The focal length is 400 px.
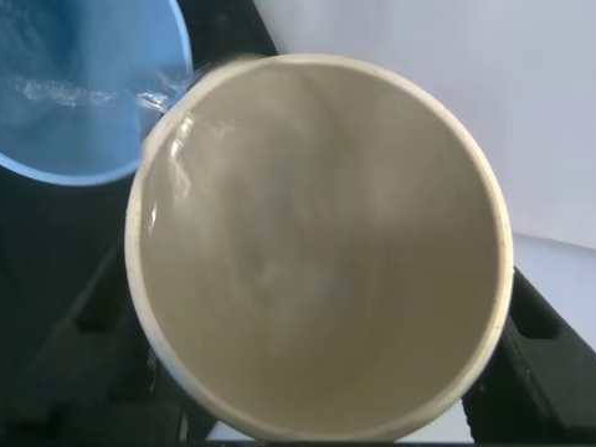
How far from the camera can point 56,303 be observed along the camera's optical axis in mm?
218

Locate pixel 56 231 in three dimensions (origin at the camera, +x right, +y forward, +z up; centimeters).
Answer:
(-13.2, 21.1, -0.4)

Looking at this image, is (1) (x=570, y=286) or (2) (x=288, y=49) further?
(1) (x=570, y=286)

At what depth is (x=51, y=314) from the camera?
21.7 cm

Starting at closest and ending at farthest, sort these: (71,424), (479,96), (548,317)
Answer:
(71,424) → (548,317) → (479,96)

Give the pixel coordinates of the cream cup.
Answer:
(311,242)

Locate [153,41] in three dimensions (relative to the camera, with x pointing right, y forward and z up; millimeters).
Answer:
(-55, 149, 69)

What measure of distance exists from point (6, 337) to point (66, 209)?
0.243 ft

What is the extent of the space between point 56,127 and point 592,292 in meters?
0.45

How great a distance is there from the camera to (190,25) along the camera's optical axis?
0.817 ft

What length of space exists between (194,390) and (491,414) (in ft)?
0.19

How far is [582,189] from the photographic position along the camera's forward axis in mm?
339

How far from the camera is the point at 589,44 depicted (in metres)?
0.27

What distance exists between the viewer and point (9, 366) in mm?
205

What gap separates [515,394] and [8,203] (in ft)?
0.73

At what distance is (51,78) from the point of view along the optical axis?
18.9cm

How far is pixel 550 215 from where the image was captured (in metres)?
0.37

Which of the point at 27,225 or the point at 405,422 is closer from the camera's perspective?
the point at 405,422
